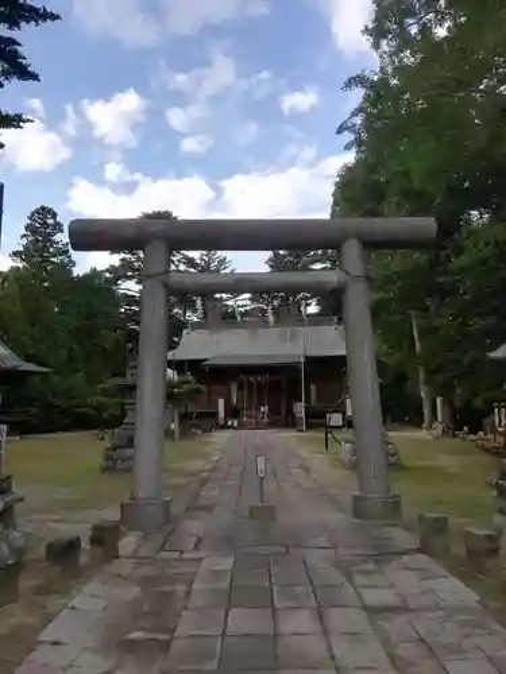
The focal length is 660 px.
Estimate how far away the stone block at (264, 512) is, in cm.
818.0
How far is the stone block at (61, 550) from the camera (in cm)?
568.4
